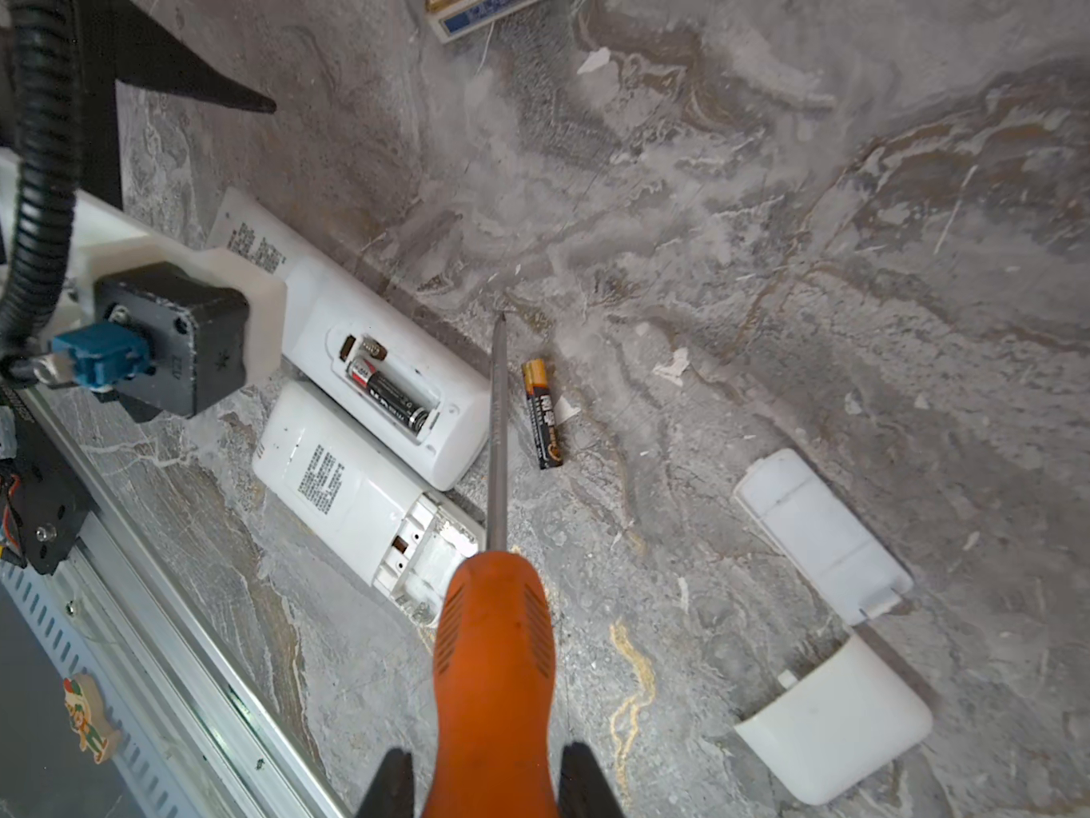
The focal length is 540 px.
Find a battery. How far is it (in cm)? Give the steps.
Position in the image: (537, 385)
Endpoints: (530, 361), (552, 467)
Size in pixels = √((552 - 530)² + (467 - 361)²) = 108 px
Physical size ≈ 4.2 cm
Depth = focal length · physical size / size in pixels = 540 · 4.2 / 108 = 21.0 cm
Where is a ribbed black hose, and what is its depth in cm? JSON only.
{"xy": [46, 141], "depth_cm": 10.8}
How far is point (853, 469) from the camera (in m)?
0.19
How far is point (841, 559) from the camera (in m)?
0.19
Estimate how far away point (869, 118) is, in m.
0.18
